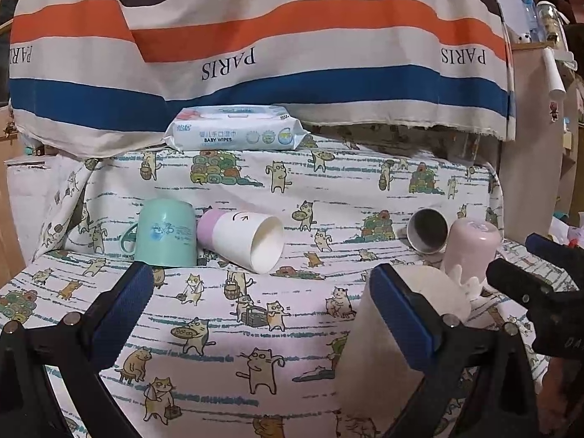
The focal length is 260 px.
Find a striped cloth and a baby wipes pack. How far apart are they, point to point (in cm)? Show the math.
Striped cloth: at (261, 15), depth ≈ 40.5 cm
Baby wipes pack: at (235, 133), depth ≈ 37.1 cm
Difference across the image ≈ 25.0 cm
Depth difference = 40.5 - 37.1 = 3.4 cm
Straight-line distance = √(difference across the image² + depth difference²) = √(25.0² + 3.4²) = 25.2 cm
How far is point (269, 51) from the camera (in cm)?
41.1
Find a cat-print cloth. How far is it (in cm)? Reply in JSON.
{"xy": [218, 311], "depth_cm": 25.0}
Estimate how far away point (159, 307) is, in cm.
24.8
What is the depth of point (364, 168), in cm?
41.3
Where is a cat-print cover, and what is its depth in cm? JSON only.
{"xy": [244, 328], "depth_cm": 22.7}
